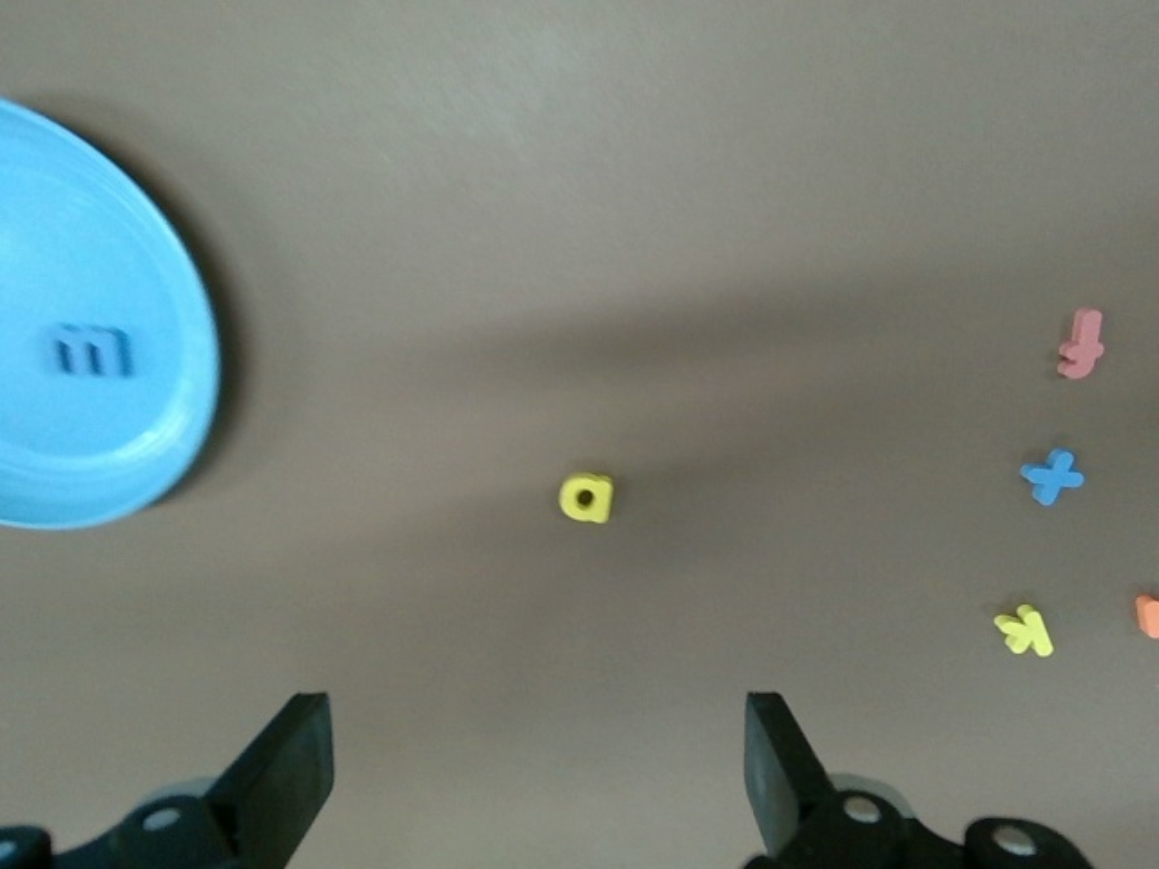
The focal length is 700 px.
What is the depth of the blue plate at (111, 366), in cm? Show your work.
Actual size ≈ 16.8 cm
Edge pixels: (109, 162), (109, 520)
Size in pixels = 520 − 162 = 358 px
Distance = focal length × actual size / size in pixels = 700 × 16.8 / 358 = 32.8 cm
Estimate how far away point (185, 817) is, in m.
0.104
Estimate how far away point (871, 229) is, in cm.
32.3
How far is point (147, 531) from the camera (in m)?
0.373
